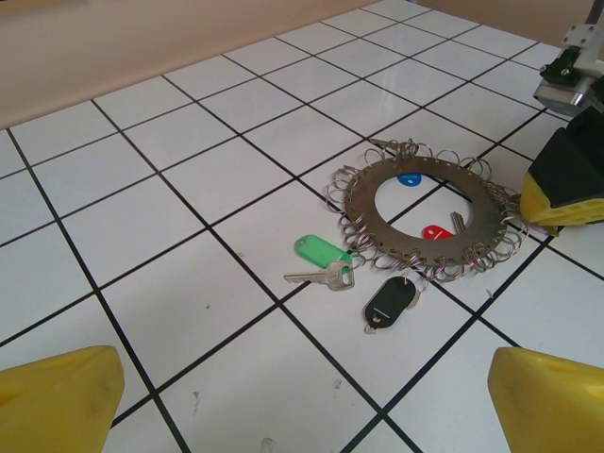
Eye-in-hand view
[INFO] the black tag distance from viewpoint: 10.7 inches.
[INFO] width (the black tag): 0.8 inches.
[INFO] camera range to the green-tagged key: 11.9 inches.
